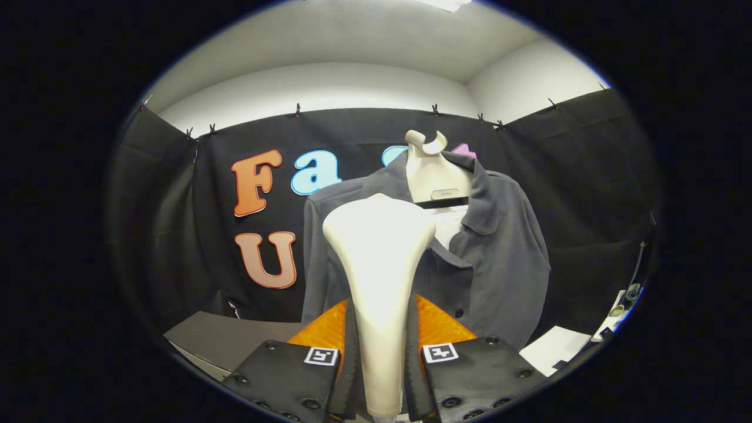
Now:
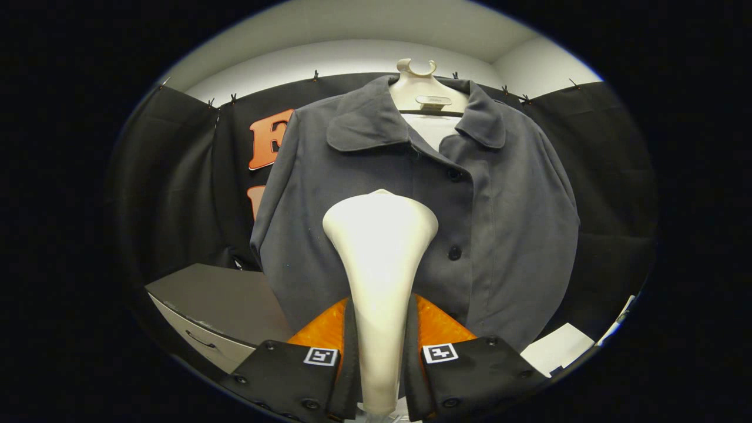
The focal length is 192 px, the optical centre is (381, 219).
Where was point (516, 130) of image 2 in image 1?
[506, 206]
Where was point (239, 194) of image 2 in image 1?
[227, 240]
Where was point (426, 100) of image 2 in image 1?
[439, 195]
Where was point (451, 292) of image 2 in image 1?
hidden
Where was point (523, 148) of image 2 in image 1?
[510, 223]
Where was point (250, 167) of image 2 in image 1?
[236, 213]
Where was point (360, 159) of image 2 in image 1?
hidden
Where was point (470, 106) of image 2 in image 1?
[473, 193]
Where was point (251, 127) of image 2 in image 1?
[233, 167]
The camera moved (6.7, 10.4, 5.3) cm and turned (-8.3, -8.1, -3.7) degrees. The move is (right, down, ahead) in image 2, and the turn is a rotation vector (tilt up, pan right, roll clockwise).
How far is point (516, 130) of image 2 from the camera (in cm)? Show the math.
Match in image 1: (506, 206)
Lens distortion: too large to triangulate
Depth ≈ 20.7 cm
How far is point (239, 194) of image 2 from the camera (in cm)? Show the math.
Match in image 1: (227, 240)
Lens distortion: too large to triangulate
Depth ≈ 86.5 cm
